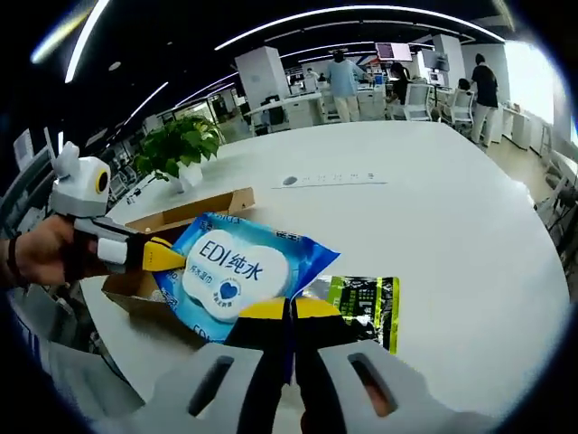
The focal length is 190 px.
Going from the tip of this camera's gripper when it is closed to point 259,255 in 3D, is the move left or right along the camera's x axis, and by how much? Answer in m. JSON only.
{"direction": "left", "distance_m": 0.035}

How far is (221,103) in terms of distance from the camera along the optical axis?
490.7 cm

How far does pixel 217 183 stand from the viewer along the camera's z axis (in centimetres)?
64.9

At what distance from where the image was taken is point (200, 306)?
128 millimetres

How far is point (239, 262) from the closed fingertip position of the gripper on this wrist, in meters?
0.057

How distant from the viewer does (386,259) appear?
0.252 m

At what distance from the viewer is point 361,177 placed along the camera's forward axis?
17.27 inches

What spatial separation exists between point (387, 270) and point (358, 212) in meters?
0.138

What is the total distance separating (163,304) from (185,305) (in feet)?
0.362

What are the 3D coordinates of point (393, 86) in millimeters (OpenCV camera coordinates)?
(1375, -1698, 1834)

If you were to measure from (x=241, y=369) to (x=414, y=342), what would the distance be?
0.212 metres

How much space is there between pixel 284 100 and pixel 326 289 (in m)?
3.469

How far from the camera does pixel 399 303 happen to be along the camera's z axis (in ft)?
0.634

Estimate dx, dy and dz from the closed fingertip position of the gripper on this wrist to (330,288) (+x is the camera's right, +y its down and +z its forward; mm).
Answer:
(43, 46, 113)

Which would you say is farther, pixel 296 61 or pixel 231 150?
pixel 296 61

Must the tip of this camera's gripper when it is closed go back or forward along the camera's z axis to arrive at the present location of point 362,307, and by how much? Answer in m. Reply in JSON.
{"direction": "forward", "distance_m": 0.077}

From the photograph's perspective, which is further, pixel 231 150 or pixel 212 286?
pixel 231 150

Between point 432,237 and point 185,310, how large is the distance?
34.8cm

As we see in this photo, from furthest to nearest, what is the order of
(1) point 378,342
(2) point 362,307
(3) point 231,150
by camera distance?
(3) point 231,150 → (2) point 362,307 → (1) point 378,342

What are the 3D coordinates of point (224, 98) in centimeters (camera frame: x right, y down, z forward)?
(-199.7, -354.4, 480.4)

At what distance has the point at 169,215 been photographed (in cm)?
46.2

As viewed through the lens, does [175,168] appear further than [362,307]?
Yes

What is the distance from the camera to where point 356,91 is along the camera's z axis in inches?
80.94

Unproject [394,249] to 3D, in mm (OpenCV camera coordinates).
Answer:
(162, 54, 261)

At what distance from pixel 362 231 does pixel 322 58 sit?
599.1 cm

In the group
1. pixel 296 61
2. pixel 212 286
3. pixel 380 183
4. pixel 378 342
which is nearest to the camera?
pixel 212 286

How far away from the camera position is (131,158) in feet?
13.332
